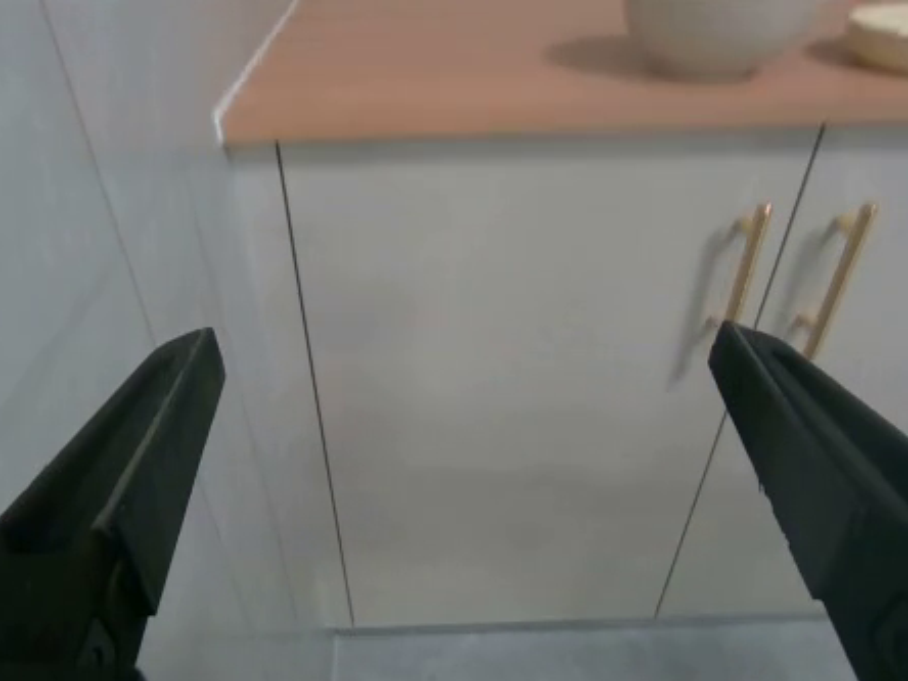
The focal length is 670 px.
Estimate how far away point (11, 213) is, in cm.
22.2
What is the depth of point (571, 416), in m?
0.64
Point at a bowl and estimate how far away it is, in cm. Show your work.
Location: (720, 31)
Edges: (630, 40), (804, 40)
Size in the image = 804 - 630 = 174 px
Physical size ~ 11.6 cm
Distance from the camera = focal length * physical size / size in the image = 670 * 11.6 / 174 = 44.7 cm
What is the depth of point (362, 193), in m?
0.47
